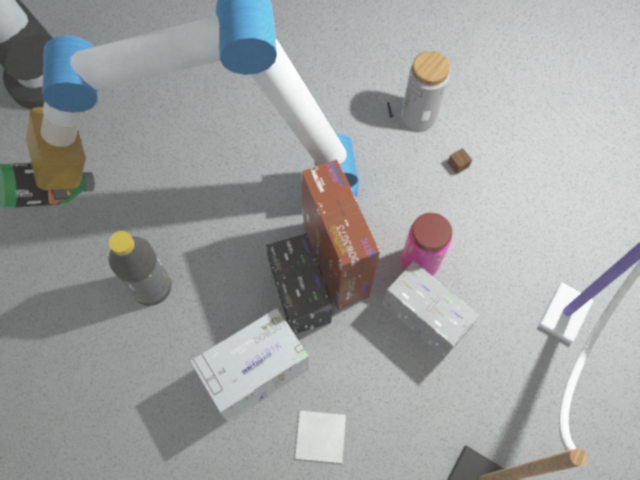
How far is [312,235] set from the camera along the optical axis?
3.428 ft

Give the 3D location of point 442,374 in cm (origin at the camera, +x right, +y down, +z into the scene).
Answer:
(18.5, 20.3, 102.6)

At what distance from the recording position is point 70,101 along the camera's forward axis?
83.6 cm

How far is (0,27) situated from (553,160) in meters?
0.918

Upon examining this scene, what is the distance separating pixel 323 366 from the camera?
102.9 cm

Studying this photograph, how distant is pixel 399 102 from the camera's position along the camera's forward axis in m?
1.214

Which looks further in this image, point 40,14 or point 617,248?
point 40,14

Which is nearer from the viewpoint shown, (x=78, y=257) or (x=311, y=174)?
(x=311, y=174)

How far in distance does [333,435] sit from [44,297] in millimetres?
499

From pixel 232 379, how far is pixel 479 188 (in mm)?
525

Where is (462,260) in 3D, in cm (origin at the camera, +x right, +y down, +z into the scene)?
(23.0, 3.3, 109.8)

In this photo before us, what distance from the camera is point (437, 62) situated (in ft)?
3.503

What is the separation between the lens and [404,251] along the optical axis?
41.07 inches

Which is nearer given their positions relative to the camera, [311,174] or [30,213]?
[311,174]

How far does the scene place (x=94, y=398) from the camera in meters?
1.009

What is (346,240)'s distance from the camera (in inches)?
35.35

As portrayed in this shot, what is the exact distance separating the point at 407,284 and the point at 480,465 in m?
0.275
